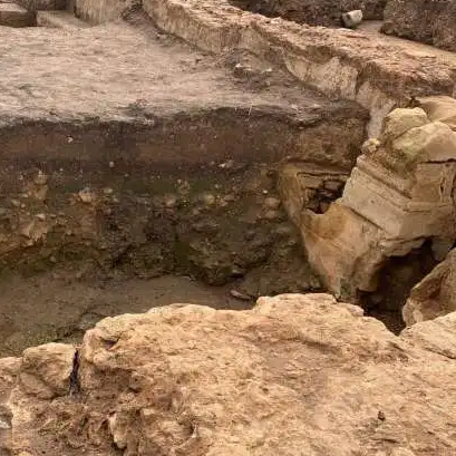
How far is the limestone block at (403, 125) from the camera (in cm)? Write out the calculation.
Opposite edges: (378, 137), (426, 113)
True size ≈ 34.9 cm
Size in the image = √((426 − 378)² + (137 − 113)²) = 54 px
Focal length ≈ 700 px
Depth = focal length × true size / size in the image = 700 × 34.9 / 54 = 452.4 cm
